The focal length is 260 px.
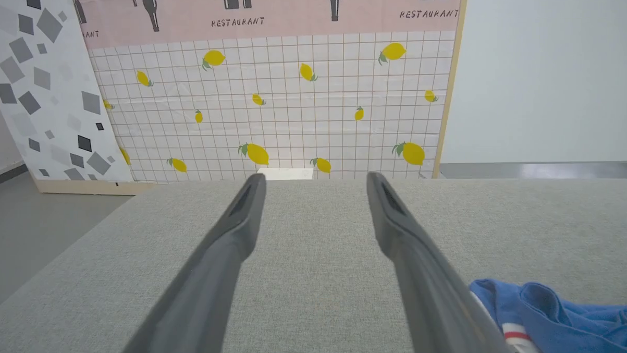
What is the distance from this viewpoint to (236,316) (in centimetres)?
24.2

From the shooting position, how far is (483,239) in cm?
31.4

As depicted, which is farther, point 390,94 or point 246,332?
point 390,94

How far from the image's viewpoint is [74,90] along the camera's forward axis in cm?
92.1

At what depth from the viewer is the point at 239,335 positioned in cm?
22.6

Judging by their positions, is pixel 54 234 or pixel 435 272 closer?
pixel 435 272

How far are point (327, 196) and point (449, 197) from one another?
192 mm

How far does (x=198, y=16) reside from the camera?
0.782 meters

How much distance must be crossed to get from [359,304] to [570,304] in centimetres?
18.5

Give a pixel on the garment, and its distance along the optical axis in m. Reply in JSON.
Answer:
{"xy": [551, 313], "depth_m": 0.185}

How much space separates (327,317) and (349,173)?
81.6 centimetres

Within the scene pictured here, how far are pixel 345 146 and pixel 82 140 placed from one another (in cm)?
113.2

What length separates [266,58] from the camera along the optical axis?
0.836m

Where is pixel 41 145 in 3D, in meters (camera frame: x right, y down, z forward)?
(-1.253, -0.139, 1.071)

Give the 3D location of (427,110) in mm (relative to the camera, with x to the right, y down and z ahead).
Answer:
(399, -233, 892)

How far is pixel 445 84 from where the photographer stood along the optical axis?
85.0 cm

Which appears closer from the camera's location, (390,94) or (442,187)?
(442,187)

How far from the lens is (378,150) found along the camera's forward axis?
0.973 m
